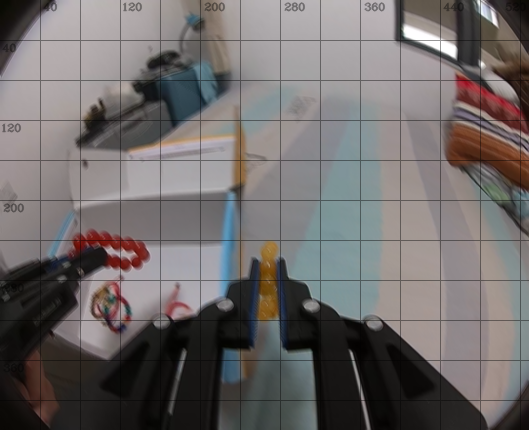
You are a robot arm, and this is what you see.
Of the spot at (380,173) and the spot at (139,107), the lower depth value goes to the spot at (380,173).
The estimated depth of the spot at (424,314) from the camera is 23.6 cm.
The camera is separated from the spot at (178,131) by 70.8 cm.
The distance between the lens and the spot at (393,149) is 61.7 cm.
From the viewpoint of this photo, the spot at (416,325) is 22.7 cm away.
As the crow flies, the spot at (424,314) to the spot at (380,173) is 40.2 cm.
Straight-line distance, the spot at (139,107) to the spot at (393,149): 110.7 cm.
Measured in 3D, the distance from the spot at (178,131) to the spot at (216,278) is 65.6 cm.
